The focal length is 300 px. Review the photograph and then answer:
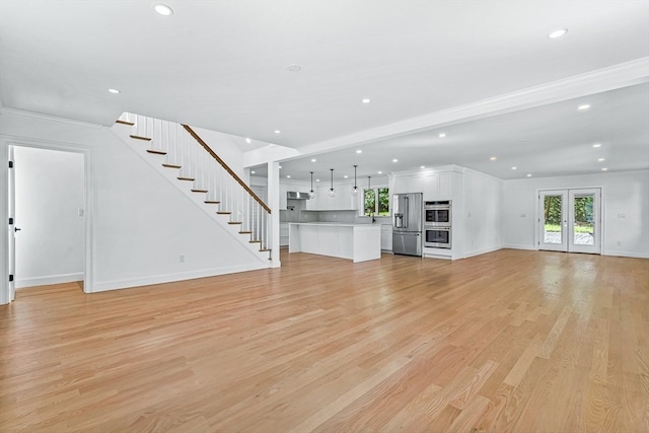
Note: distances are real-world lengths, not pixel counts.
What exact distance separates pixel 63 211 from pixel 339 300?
517 cm

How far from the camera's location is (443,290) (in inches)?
188

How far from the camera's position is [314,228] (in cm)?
911

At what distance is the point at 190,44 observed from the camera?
241 cm

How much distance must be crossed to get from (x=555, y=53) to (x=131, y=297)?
5734 mm

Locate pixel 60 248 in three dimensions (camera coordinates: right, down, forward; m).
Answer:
(-4.69, 0.58, 5.25)

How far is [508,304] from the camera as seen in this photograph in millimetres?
4035

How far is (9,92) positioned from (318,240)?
6.87 meters

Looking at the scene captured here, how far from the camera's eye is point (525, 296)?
14.6 ft

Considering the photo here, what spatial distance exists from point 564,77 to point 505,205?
931cm

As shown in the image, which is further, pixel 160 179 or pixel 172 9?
pixel 160 179

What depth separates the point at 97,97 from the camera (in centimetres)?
357

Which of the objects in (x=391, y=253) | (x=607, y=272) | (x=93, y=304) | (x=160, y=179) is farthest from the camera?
(x=391, y=253)

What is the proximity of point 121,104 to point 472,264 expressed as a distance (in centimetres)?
773

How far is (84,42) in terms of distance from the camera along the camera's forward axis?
94.2 inches

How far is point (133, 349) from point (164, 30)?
8.82ft

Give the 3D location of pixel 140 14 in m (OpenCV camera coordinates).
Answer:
(-1.28, -1.40, 2.06)

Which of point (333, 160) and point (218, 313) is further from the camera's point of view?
point (333, 160)

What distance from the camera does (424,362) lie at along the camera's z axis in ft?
8.02

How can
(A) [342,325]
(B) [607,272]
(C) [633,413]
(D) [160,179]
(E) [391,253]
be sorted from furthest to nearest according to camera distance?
(E) [391,253]
(B) [607,272]
(D) [160,179]
(A) [342,325]
(C) [633,413]

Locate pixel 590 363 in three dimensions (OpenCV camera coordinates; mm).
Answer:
(2203, 1217, 2451)

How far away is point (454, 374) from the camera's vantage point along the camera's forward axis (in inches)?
89.1

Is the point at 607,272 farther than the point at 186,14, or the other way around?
the point at 607,272
